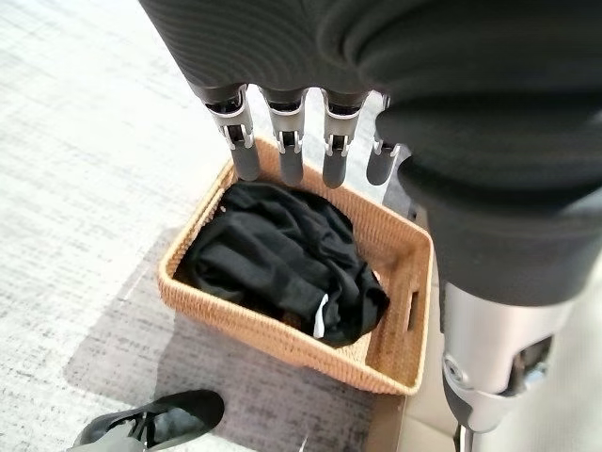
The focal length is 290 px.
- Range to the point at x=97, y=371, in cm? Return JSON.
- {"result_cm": 45.9}
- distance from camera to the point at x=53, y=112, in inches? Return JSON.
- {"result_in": 24.0}
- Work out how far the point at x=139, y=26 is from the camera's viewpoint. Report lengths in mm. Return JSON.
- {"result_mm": 799}
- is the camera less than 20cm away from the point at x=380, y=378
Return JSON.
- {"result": false}
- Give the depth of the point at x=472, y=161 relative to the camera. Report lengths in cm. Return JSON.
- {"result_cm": 4.8}
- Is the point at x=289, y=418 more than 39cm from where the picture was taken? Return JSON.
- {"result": true}
